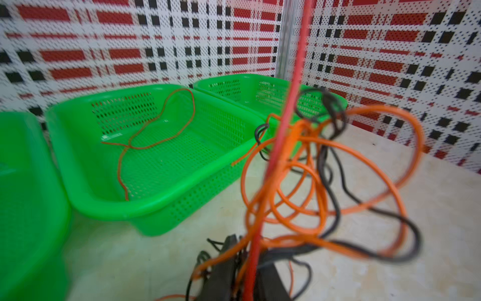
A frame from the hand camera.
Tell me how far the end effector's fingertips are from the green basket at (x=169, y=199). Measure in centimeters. The fingertips are 9.8 centimeters from the green basket at (x=169, y=199).
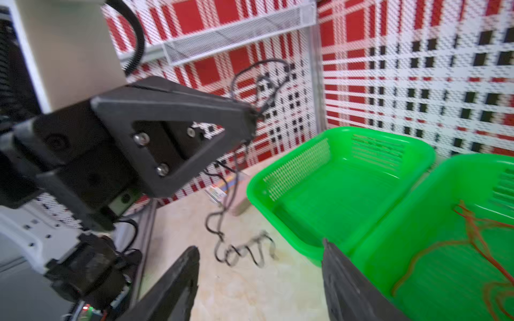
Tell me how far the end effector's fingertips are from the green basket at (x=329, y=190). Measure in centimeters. The fingertips are 43.1 centimeters from the green basket at (x=329, y=190).
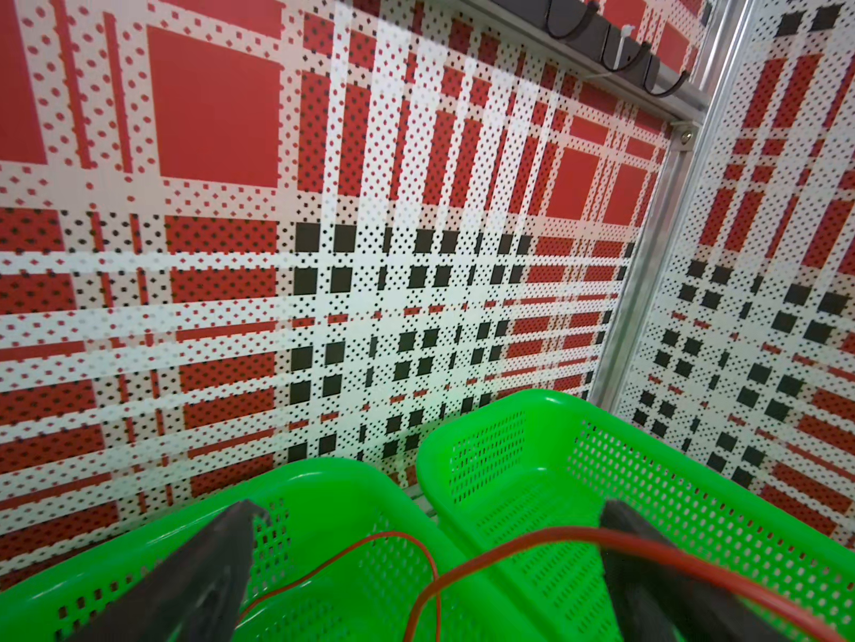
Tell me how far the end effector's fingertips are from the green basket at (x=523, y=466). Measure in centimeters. The fingertips are 40.7 centimeters from the green basket at (x=523, y=466).
